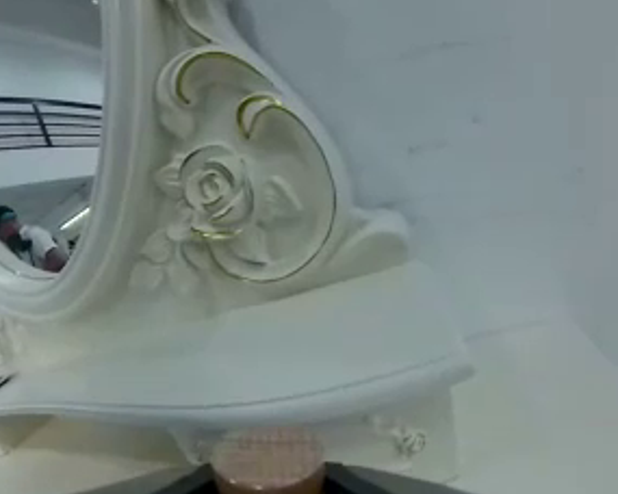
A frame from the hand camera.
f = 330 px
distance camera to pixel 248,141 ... 22.6 cm
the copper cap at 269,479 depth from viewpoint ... 8.0 cm
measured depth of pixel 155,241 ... 26.6 cm
